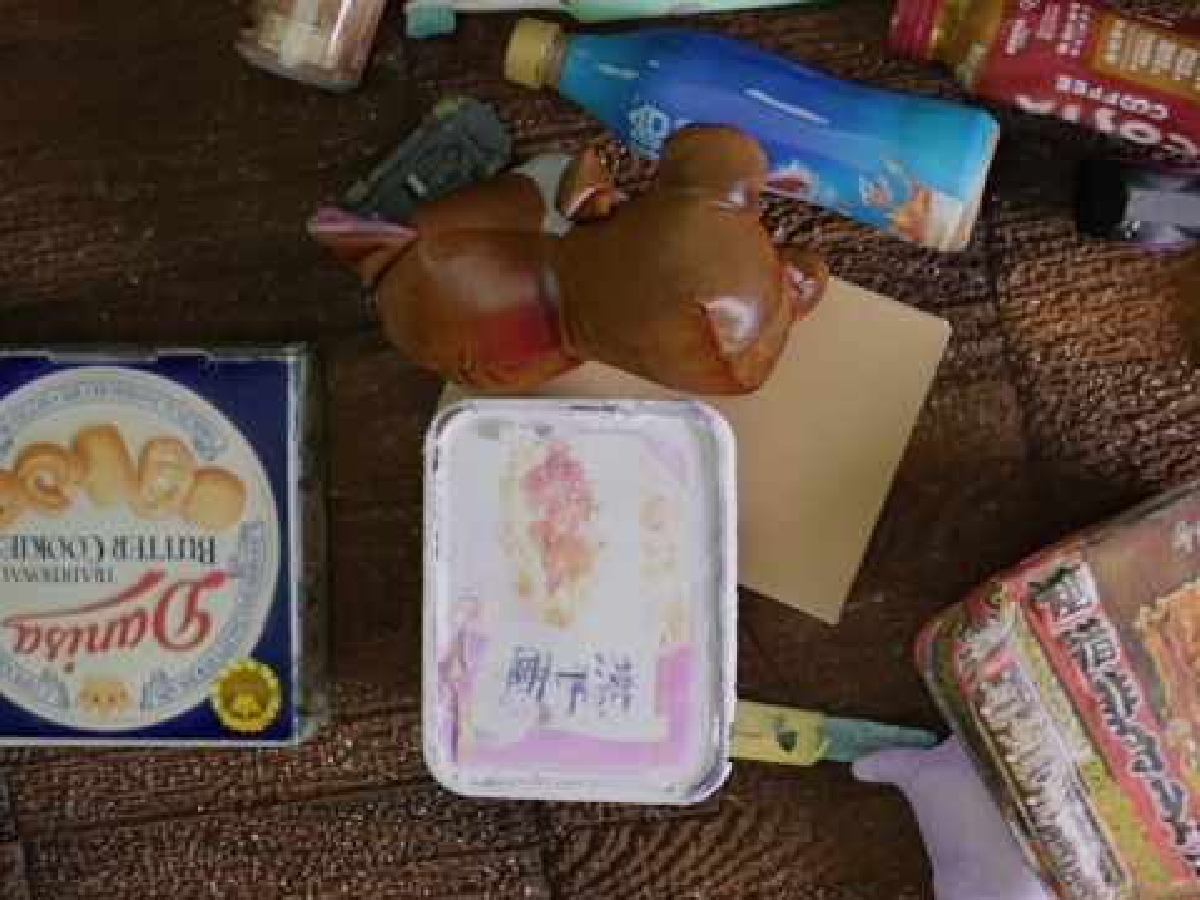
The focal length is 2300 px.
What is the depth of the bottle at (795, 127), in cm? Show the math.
Endpoints: (512, 34), (986, 187)
Actual size ≈ 22.0 cm
Size in pixels = √((986 - 512)² + (187 - 34)²) = 498 px
Distance from the camera = focal length × actual size / size in pixels = 2300 × 22.0 / 498 = 101.6 cm
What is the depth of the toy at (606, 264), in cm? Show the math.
Endpoints: (389, 343), (809, 251)
Actual size ≈ 18.5 cm
Size in pixels = √((809 - 389)² + (343 - 251)²) = 430 px
Distance from the camera = focal length × actual size / size in pixels = 2300 × 18.5 / 430 = 99.0 cm
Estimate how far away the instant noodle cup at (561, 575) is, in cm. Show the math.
Endpoints: (579, 398), (579, 801)
Actual size ≈ 17.8 cm
Size in pixels = 801 - 398 = 403 px
Distance from the camera = focal length × actual size / size in pixels = 2300 × 17.8 / 403 = 101.6 cm
